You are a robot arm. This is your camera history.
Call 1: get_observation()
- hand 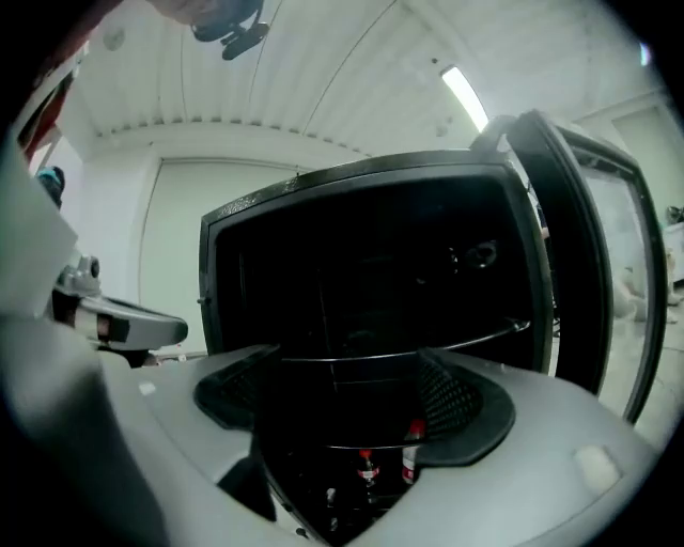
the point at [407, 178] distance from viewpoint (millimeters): 124
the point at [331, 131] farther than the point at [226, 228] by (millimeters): 1562
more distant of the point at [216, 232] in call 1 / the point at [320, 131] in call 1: point at [320, 131] in call 1
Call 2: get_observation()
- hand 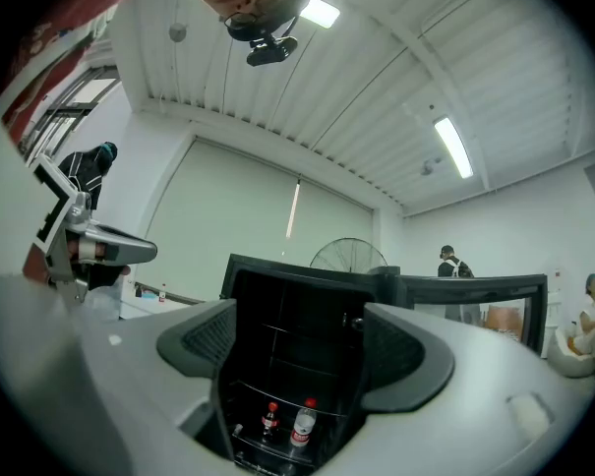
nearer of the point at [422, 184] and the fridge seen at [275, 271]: fridge seen at [275, 271]
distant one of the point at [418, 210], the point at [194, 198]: point at [418, 210]
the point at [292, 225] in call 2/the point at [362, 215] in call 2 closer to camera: point at [292, 225] in call 2
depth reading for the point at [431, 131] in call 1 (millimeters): 1737
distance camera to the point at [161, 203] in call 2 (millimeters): 1480
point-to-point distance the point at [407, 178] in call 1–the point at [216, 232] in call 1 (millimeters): 210
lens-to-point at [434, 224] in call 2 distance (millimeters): 2448
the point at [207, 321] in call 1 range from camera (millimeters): 148
